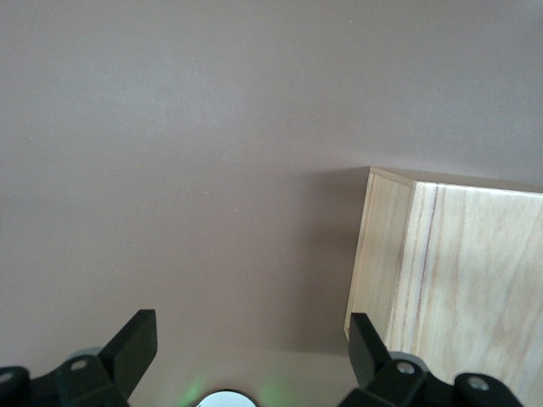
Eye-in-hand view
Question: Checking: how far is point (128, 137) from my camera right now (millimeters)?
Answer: 618 mm

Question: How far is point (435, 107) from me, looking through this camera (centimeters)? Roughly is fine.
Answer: 60 cm

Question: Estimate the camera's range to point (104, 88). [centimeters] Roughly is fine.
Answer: 60 cm

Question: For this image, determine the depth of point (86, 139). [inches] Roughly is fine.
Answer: 24 in

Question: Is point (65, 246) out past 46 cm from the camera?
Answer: Yes

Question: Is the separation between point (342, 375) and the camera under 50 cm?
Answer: No

